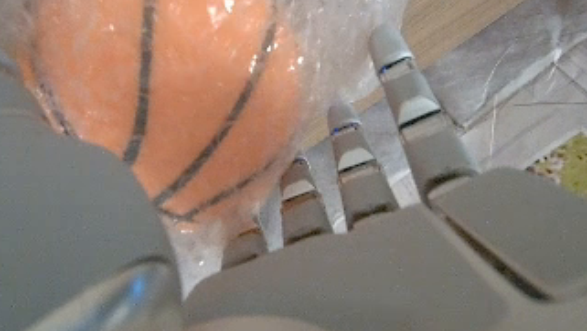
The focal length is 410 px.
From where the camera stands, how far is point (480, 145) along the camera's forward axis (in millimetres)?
455

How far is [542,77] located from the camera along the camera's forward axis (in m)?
0.457

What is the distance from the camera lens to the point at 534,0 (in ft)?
1.578

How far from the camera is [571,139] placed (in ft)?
1.376

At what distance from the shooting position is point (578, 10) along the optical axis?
0.464m

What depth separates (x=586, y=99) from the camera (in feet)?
1.408

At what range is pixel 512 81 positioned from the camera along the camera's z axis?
469 mm

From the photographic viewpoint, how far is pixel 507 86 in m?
0.469
